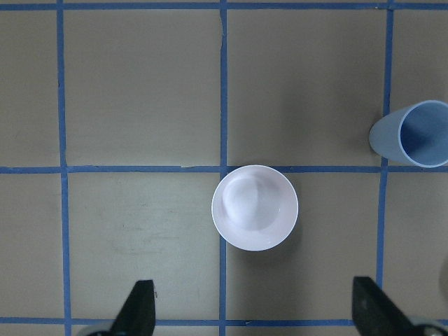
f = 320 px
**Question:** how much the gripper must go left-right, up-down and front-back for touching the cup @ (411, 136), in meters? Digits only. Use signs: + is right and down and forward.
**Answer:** [0.250, -0.070, 0.314]

